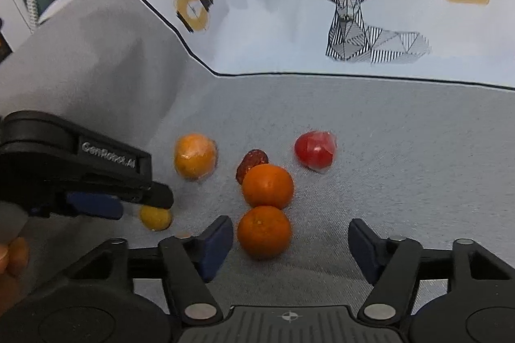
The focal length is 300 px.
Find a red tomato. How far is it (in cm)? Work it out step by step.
Position in the image: (315, 150)
Edge pixels: (293, 150), (336, 150)
Size in the image = 336 - 293 = 43 px
Actual size: about 3.4 cm
Depth = focal length * actual size / size in the image = 300 * 3.4 / 43 = 23.7 cm
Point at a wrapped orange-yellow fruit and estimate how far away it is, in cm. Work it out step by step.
Position in the image: (194, 155)
Edge pixels: (195, 133), (195, 180)
Size in the image = 180 - 133 = 47 px
Actual size: about 4.2 cm
Depth = focal length * actual size / size in the image = 300 * 4.2 / 47 = 26.8 cm
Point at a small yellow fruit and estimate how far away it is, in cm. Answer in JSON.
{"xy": [155, 217], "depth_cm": 23.1}
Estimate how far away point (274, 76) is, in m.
0.347
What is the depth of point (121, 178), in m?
0.137
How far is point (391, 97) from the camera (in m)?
0.283
